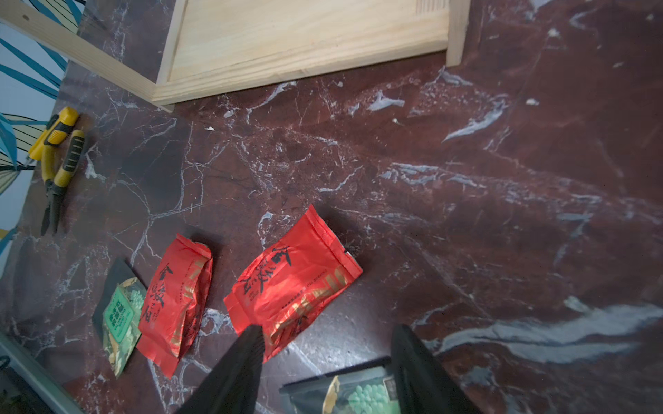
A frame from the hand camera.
side offset from the gripper to the red tea bag @ (305, 269) (cm; count left as positive): +1.4
the green tea bag @ (125, 305) left/right of gripper: left
forward reach from the fingertips to the green tea bag @ (125, 305) (cm): 11.0
